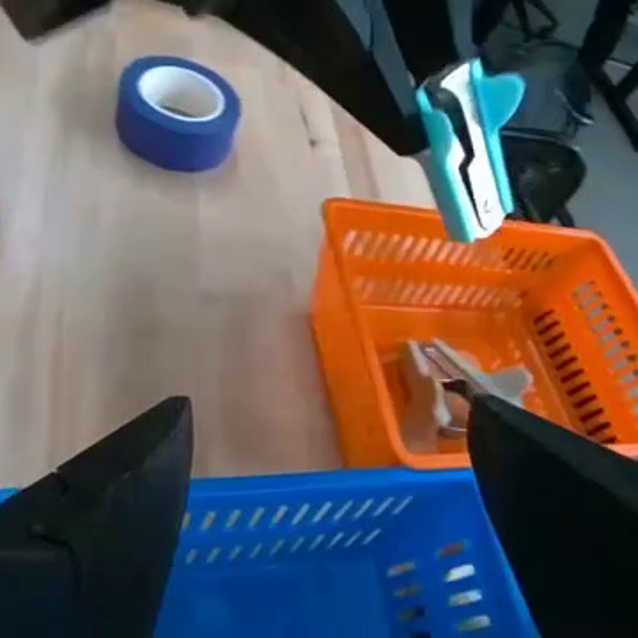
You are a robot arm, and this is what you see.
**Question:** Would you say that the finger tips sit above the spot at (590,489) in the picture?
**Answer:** yes

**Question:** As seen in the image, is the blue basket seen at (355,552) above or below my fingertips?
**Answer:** below

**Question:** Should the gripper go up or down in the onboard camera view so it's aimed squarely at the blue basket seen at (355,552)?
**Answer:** down

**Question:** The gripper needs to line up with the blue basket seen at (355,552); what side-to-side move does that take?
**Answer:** right: 14 mm

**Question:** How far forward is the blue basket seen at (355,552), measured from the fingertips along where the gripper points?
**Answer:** 64 mm

